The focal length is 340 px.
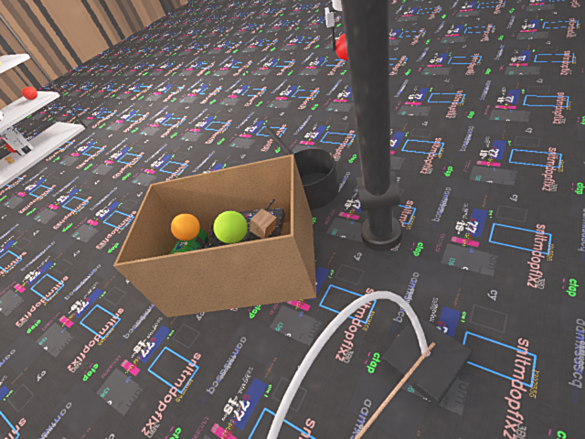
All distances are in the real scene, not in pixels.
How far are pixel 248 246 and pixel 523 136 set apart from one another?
0.863 m

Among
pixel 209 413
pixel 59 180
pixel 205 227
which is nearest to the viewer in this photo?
pixel 209 413

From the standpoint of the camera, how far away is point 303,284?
743 millimetres

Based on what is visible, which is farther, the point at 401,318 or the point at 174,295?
the point at 174,295

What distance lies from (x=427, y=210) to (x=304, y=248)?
1.180 feet

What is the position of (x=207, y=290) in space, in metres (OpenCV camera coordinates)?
(-0.191, 0.159, 0.759)

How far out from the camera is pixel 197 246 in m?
0.837

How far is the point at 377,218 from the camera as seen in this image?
0.768m

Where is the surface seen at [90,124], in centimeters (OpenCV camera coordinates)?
(-111.7, -52.4, 187.7)

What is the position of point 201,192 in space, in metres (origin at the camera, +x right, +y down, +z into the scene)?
(-0.238, -0.071, 0.888)

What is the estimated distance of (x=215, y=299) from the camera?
0.786 meters

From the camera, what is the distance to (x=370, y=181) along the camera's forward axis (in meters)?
0.677

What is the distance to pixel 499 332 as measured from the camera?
63.3cm

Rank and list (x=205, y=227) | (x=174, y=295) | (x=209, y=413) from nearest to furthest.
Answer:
1. (x=209, y=413)
2. (x=174, y=295)
3. (x=205, y=227)

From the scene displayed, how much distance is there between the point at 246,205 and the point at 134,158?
817 millimetres

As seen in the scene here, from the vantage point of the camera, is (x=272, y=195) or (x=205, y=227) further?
(x=205, y=227)

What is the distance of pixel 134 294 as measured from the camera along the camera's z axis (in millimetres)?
925

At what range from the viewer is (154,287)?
2.464 feet

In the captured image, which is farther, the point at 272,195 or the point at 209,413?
the point at 272,195

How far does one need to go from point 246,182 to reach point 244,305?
0.994 feet

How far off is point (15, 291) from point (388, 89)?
122.5 cm

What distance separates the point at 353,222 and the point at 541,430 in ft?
1.790

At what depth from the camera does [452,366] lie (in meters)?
0.581
